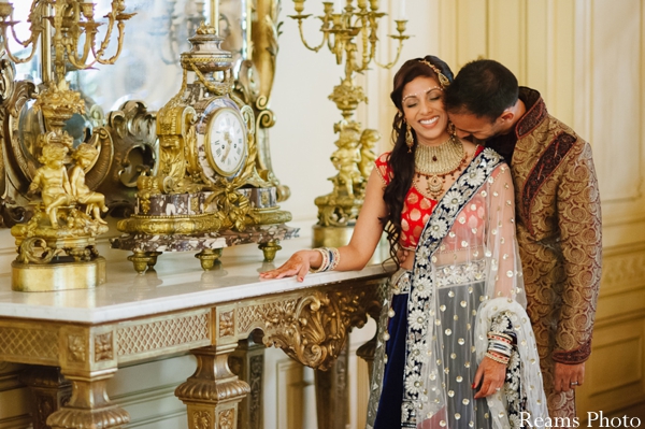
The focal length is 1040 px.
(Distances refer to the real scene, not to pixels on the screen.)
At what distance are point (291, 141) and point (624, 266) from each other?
6.50 ft

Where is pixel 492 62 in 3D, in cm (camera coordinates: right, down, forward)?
(49, -44, 298)

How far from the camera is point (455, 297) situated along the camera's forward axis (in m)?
3.04

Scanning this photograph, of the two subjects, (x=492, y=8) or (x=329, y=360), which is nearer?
(x=329, y=360)

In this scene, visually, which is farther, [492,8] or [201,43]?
[492,8]

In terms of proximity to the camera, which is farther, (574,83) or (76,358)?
(574,83)

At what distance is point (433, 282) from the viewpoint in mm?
3059

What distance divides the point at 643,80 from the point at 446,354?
9.36 ft

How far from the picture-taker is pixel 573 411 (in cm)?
318

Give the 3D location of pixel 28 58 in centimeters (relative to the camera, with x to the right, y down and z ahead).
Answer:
(-87, -46, 308)

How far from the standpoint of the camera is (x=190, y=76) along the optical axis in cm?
369

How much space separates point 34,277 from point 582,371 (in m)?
1.60

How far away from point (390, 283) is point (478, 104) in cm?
65

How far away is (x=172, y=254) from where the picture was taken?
3729 millimetres

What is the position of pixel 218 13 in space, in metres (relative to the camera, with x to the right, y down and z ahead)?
(-0.38, -0.73, 3.76)

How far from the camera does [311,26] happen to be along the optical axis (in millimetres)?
4484

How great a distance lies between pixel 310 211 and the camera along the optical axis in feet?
14.7

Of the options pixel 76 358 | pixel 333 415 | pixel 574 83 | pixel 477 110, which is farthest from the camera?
pixel 574 83

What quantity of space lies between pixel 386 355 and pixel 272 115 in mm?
1155

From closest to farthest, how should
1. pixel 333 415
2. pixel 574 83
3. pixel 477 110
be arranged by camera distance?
pixel 477 110
pixel 333 415
pixel 574 83

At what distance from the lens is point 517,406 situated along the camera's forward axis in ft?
9.70

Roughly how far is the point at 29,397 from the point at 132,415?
1.52ft

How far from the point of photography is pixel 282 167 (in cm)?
434
